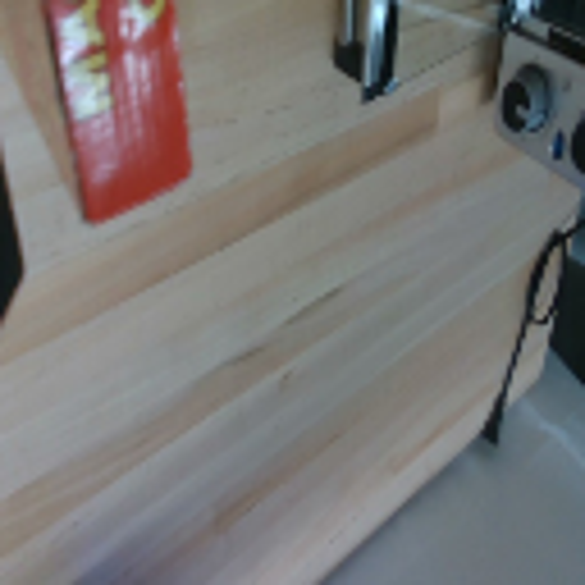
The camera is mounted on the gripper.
> Estimate depth: the spot at pixel (367, 93).
395mm
> Distance, the spot at pixel (367, 93) to the spot at pixel (509, 52)?
176mm
> Please give distance of the spot at pixel (399, 527) from the spot at pixel (66, 294).
501mm
